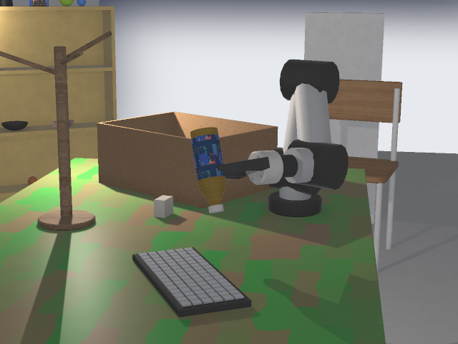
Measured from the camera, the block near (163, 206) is one hundred eighty-five centimetres away.
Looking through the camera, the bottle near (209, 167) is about one hundred fifty-nine centimetres away.
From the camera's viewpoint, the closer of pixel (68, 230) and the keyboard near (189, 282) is the keyboard near (189, 282).
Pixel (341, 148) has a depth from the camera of one hundred seventy-four centimetres.
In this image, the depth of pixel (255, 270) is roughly one hundred fifty-one centimetres.
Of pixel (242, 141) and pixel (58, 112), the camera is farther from pixel (242, 141).
